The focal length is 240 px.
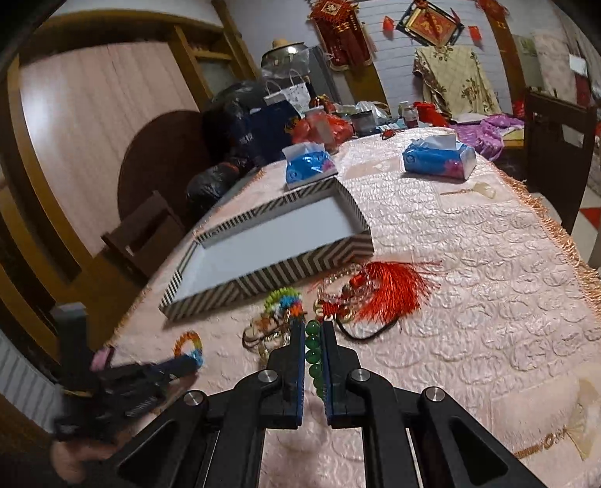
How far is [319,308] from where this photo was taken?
9.68 inches

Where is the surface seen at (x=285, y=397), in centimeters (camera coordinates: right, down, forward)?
(-0.6, 5.2, 7.0)

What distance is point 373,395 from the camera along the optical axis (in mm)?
63

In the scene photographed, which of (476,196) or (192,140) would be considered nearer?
(476,196)

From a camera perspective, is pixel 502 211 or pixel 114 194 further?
pixel 114 194

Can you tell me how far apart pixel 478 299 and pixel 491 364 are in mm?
69

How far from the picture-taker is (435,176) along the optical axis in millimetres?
404

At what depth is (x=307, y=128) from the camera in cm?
80.1

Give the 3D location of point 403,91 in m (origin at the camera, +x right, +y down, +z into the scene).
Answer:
(1.148, -1.795, 2.189)

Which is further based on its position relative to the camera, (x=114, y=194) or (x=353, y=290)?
(x=114, y=194)

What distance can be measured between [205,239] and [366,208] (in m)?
0.344

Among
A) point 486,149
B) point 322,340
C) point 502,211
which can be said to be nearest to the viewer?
point 322,340

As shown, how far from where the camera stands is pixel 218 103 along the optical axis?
129.6 cm

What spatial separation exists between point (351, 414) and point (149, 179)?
4.440ft

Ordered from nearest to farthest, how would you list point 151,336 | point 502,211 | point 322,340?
point 322,340
point 502,211
point 151,336

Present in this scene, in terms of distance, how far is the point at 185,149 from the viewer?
1.321 m

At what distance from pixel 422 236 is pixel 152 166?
4.340 feet

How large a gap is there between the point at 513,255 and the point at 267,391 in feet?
0.926

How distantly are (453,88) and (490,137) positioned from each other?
1040 millimetres

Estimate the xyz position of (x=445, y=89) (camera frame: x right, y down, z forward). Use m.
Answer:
(1.579, -1.785, 1.908)

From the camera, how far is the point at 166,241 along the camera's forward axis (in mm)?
961

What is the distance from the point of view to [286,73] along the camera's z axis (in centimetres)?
164.3

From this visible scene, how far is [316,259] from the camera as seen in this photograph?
0.936 feet
